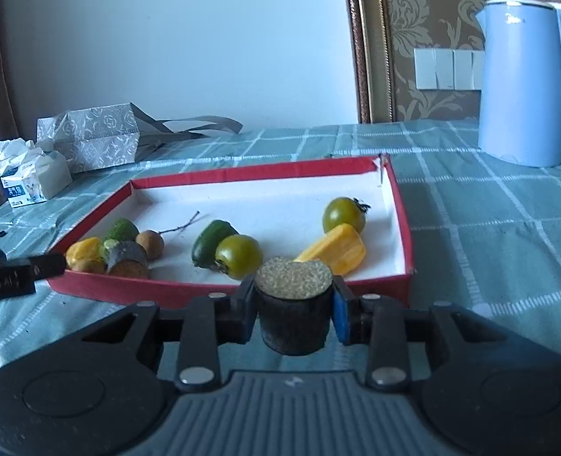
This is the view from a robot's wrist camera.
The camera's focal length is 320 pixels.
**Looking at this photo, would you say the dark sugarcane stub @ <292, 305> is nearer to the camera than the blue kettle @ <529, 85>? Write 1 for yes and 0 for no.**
1

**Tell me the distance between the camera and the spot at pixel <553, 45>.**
262 mm from the camera.

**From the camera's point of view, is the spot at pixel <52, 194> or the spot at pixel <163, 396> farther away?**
The spot at pixel <52, 194>, I'd say.

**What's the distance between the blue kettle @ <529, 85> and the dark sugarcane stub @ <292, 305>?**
About 429 mm, straight-line.

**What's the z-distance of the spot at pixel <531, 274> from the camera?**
190 mm from the camera.

